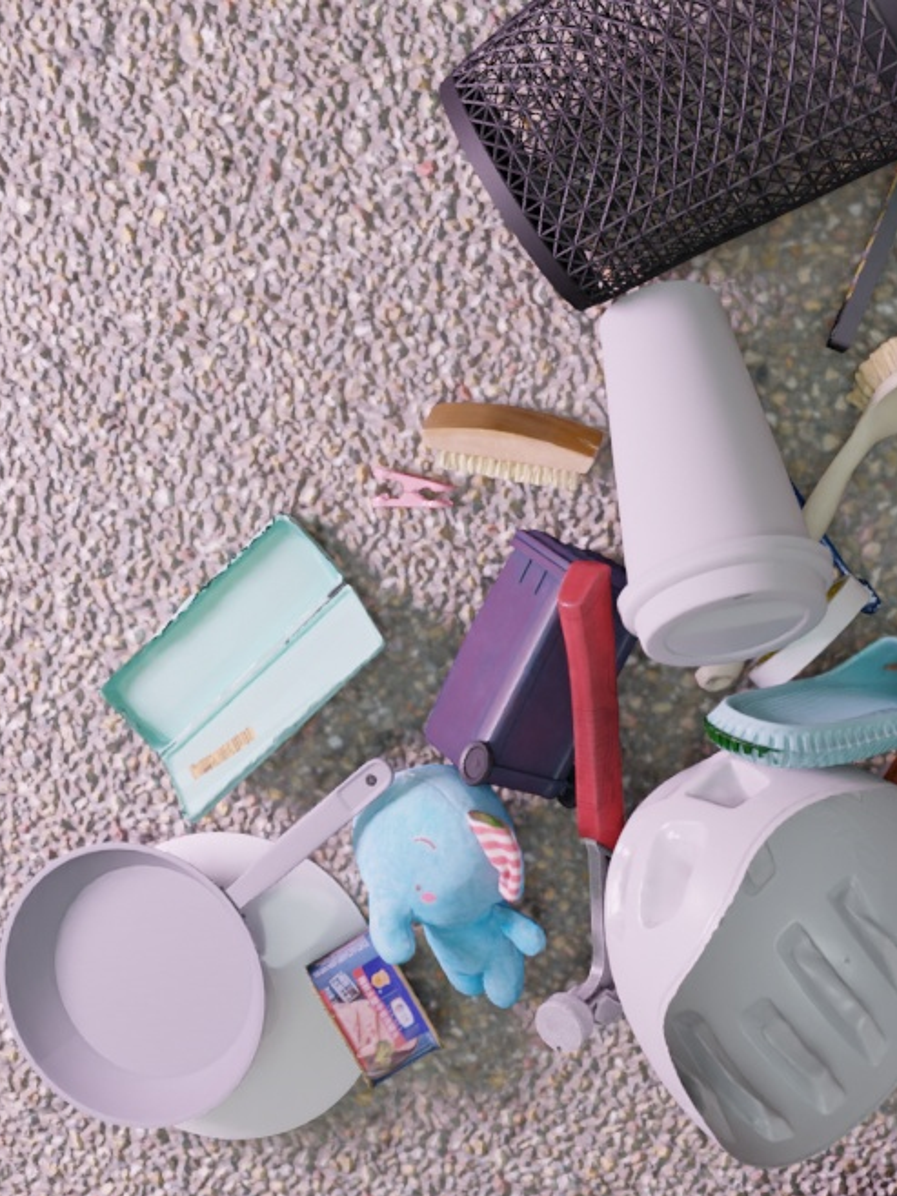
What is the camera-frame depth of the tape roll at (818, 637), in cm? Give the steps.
Edge pixels: (759, 688), (864, 584)
True size across the line of sight ≈ 9.6 cm
Size in the image = √((864 − 759)² + (688 − 584)²) = 148 px
Focal length ≈ 1670 px
Depth = focal length × true size ÷ size in the image = 1670 × 9.6 ÷ 148 = 108.3 cm
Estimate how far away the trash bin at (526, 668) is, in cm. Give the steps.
Edge pixels: (582, 548), (490, 785)
True size across the line of sight ≈ 16.6 cm
Size in the image = √((582 − 490)² + (785 − 548)²) = 254 px
Depth = focal length × true size ÷ size in the image = 1670 × 16.6 ÷ 254 = 109.1 cm
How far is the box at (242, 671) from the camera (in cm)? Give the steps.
Edge pixels: (152, 750), (340, 571)
True size across the line of sight ≈ 17.7 cm
Size in the image = √((340 − 152)² + (750 − 571)²) = 260 px
Depth = focal length × true size ÷ size in the image = 1670 × 17.7 ÷ 260 = 113.7 cm
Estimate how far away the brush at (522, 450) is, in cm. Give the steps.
Edge pixels: (422, 426), (597, 457)
True size across the line of sight ≈ 11.8 cm
Size in the image = √((597 − 422)² + (457 − 426)²) = 178 px
Depth = focal length × true size ÷ size in the image = 1670 × 11.8 ÷ 178 = 110.7 cm
